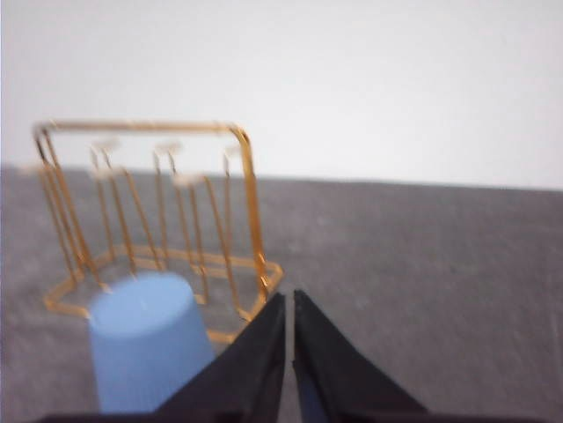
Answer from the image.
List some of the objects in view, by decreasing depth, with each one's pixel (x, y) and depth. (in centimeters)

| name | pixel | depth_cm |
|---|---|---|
| gold wire rack | [78, 260] | 46.7 |
| blue plastic cup | [148, 335] | 20.9 |

